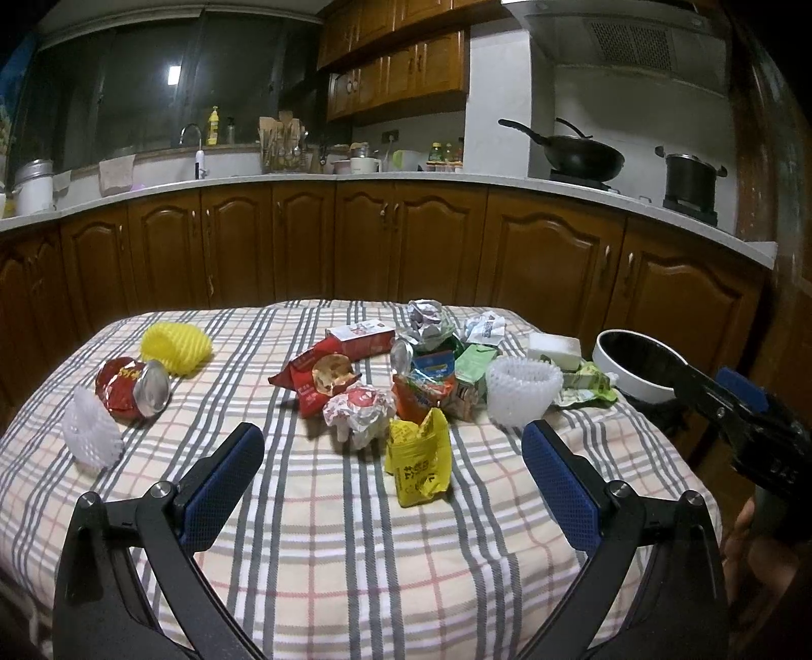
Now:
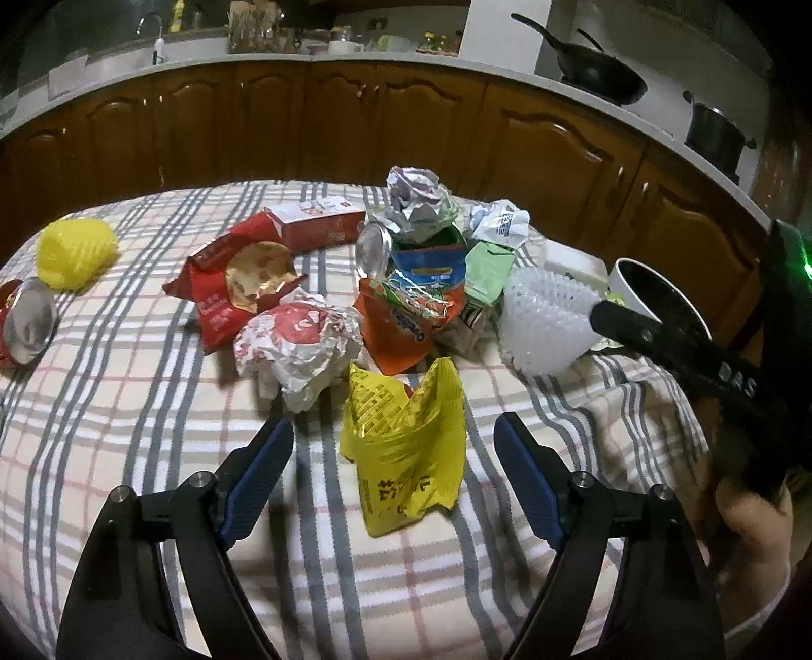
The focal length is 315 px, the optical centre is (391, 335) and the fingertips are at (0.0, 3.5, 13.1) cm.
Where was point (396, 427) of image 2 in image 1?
[411, 439]
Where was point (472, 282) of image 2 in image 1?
[462, 371]
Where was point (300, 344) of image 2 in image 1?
[363, 407]
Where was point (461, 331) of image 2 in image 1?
[458, 403]
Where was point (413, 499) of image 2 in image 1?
[425, 486]
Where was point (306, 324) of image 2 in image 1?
[365, 397]
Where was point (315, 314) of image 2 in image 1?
[369, 393]
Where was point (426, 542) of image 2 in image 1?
[433, 511]
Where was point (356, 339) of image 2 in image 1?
[392, 407]
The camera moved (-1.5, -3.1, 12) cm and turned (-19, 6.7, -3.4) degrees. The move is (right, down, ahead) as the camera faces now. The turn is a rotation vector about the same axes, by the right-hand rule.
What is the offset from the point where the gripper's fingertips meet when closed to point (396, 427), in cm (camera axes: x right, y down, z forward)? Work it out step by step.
Same point in image 1: (411, 439)
Lens distortion: small
With the camera's turn undone = (411, 439) rotated by (19, -6.7, 3.4) degrees = (371, 331)
Shift in y = 331 - 427 = -96 px
Pixels from centre = 331 - 335 = -4 px
Depth = (focal length × move down - pixels from centre × move ahead) / shift = (315 × (-3.1) - (-4) × 12) / (-96) = (-976.5 - (-48)) / (-96) = -928.5 / (-96) = 9.7 cm
Right of the camera = (x - centre x) × depth / focal length = (396 - 391) × 9.7 / 315 = 0.2 cm
Down from the camera = (y - centre y) × depth / focal length = (427 - 335) × 9.7 / 315 = 2.8 cm
From the fingertips = (right, down, depth) - fingertips = (0.2, 2.8, 9.7) - (0.0, 3.5, 13.1) = (0.2, -0.7, -3.4) cm
Between the fingers? maybe
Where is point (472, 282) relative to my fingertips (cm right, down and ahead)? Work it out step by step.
Same point in image 1: (462, 371)
Lens distortion: small
With the camera's turn undone = (462, 371) rotated by (19, -6.7, 3.4) degrees = (425, 269)
Shift in x = 425 - 472 = -47 px
Pixels from centre = 425 - 391 = 34 px
Depth = (focal length × move right - pixels from centre × move ahead) / shift = (315 × (-1.5) - 34 × 12) / (-47) = (-472.5 - 408) / (-47) = -880.5 / (-47) = 18.7 cm
Right of the camera ≈ 5.0 cm
Down from the camera ≈ -3.3 cm
From the fingertips = (right, down, depth) - fingertips = (5.0, -3.3, 18.7) - (0.0, 3.5, 13.1) = (5.0, -6.8, 5.6) cm
Between the fingers? no
